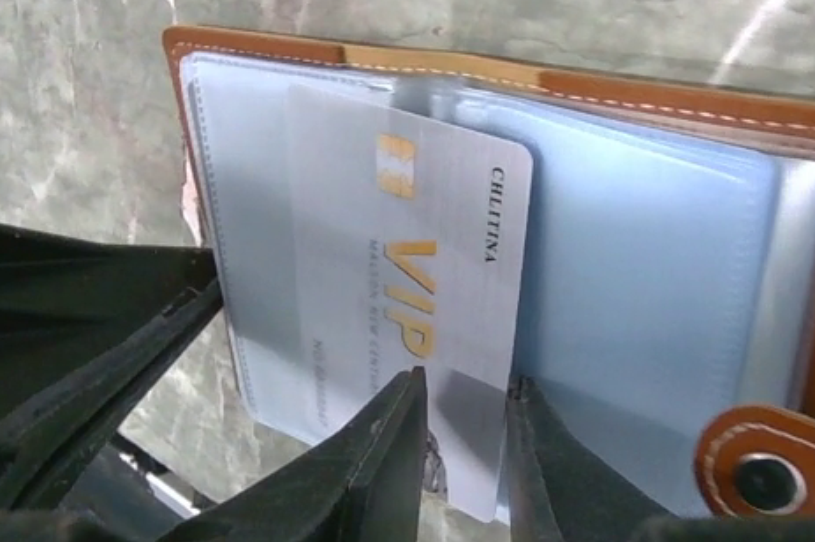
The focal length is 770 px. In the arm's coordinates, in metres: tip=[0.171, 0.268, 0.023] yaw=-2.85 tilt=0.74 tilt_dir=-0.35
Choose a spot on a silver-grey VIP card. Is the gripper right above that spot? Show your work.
Silver-grey VIP card: pixel (409, 185)
Where the gripper would land: (470, 383)
Gap right in the image ≈ -0.013 m
Gap up in the image ≈ 0.038 m
Image right, in the arm's axes = (cos(yaw), sin(yaw)) = (cos(-2.85), sin(-2.85)) = (-0.958, -0.287)
Image up, in the arm's axes = (-sin(yaw), cos(yaw)) = (0.287, -0.958)
Move = gap right × image right + gap up × image up = -0.013 × (-0.958, -0.287) + 0.038 × (0.287, -0.958) = (0.023, -0.033) m
Goal = tip + move = (0.171, 0.268) + (0.023, -0.033) = (0.194, 0.235) m
Distance to move = √(0.023² + (-0.033)²) = 0.040 m
Lined up (within 0.02 m)? 0.040 ≥ 0.02, so no
